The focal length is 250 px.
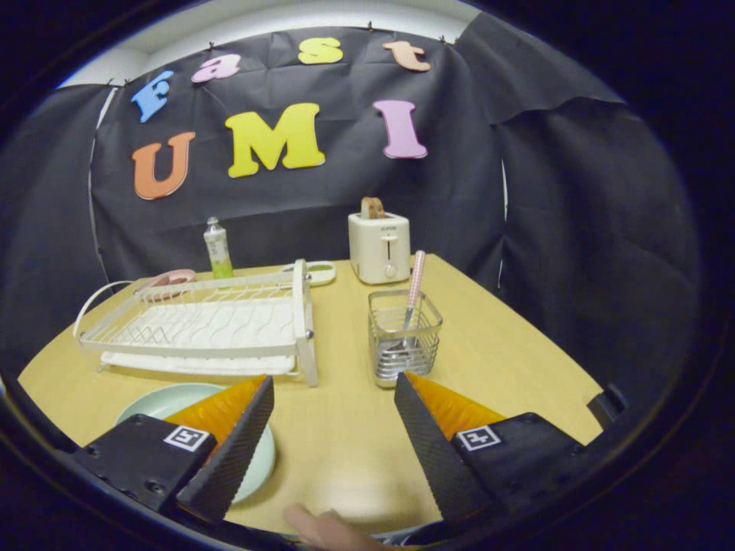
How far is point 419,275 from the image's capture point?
0.331m

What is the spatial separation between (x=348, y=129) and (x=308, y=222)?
1.367 ft

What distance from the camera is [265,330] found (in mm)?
383

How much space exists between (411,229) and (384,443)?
31.15 inches

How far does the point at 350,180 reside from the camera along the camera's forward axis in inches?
30.76

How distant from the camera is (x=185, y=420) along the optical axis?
2.59 inches

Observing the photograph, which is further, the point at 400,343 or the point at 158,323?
the point at 158,323

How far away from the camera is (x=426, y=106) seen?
2.320 feet

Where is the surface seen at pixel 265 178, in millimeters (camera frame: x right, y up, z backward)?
(-340, 388, -736)

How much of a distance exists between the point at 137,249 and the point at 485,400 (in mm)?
1209

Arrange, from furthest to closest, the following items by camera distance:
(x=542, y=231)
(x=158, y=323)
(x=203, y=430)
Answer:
(x=542, y=231)
(x=158, y=323)
(x=203, y=430)

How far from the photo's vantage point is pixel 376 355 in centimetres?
27.3

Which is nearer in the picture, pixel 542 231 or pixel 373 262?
pixel 373 262

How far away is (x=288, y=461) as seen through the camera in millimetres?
156

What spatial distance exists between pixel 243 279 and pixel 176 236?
0.583 meters

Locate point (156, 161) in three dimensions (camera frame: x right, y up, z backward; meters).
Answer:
(-0.805, 0.537, -0.588)

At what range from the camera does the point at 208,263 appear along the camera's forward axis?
0.783 m

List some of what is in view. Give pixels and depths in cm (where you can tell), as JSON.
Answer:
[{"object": "wire basket", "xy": [403, 344]}, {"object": "green-labelled bottle", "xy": [217, 249], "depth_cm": 54.5}, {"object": "pale green plate", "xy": [162, 402], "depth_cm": 17.3}, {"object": "spoon", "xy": [413, 295], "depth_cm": 32.0}, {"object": "pink dish", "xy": [166, 282]}, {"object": "table", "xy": [514, 360], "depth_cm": 29.0}]
